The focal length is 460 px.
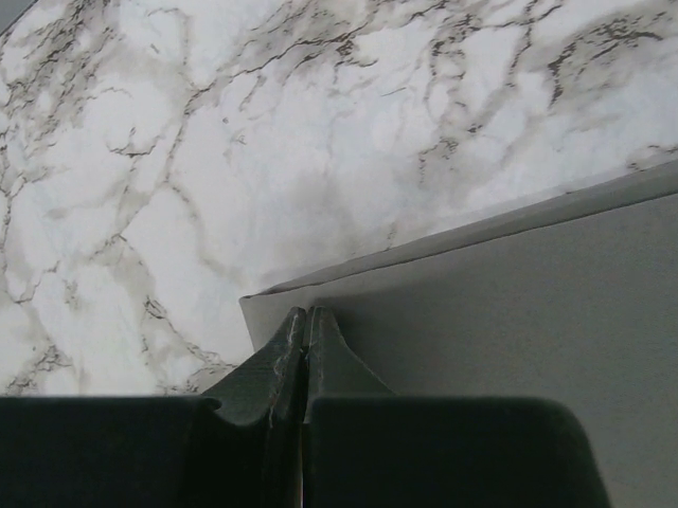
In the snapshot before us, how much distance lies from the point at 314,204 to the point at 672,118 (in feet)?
0.339

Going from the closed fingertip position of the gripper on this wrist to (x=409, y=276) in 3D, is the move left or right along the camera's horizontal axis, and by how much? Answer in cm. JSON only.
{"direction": "right", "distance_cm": 3.1}

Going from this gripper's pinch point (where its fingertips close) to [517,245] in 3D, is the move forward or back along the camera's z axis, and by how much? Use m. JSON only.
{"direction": "back", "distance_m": 0.022}

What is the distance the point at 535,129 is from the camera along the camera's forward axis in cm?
12.5

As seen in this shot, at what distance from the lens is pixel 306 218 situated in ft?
0.533

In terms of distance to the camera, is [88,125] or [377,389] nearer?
[377,389]

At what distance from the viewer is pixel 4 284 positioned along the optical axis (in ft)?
0.861

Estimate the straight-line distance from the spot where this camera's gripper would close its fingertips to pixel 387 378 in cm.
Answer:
3.2

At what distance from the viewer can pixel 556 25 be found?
12.0cm

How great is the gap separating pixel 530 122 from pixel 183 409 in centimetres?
12.2

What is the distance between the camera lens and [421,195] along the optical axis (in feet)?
0.467

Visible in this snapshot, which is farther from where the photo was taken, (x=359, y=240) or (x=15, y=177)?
(x=15, y=177)

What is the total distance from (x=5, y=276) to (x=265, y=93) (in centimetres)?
20.6

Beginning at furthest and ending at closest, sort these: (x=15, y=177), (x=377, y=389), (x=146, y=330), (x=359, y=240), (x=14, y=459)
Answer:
(x=15, y=177) → (x=146, y=330) → (x=359, y=240) → (x=377, y=389) → (x=14, y=459)

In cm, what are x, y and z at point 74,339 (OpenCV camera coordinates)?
(-13.9, 4.5, 23.8)

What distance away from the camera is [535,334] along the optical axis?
5.00 inches

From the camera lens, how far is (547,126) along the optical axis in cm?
12.4

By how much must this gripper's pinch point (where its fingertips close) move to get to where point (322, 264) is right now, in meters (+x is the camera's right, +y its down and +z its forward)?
(0.003, -0.017, 0.013)

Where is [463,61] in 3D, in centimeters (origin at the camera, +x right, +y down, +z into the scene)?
(3.6, -5.5, 13.2)

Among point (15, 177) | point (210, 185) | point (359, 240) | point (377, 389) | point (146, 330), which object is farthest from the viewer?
point (15, 177)

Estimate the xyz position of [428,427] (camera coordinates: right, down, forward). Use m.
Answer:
(0.006, 0.012, 0.033)

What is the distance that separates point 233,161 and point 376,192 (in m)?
0.060

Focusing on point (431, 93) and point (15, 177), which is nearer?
point (431, 93)

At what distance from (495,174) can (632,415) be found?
7.3 centimetres

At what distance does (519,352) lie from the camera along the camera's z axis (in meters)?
0.130

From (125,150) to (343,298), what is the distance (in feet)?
0.400

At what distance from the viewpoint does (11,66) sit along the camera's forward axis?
233 mm
